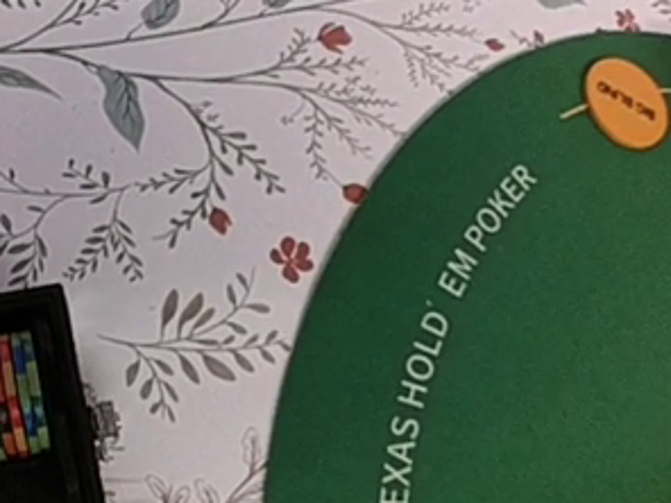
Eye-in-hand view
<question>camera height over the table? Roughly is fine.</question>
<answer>273 mm</answer>
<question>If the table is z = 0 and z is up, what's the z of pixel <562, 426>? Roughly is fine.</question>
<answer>0 mm</answer>
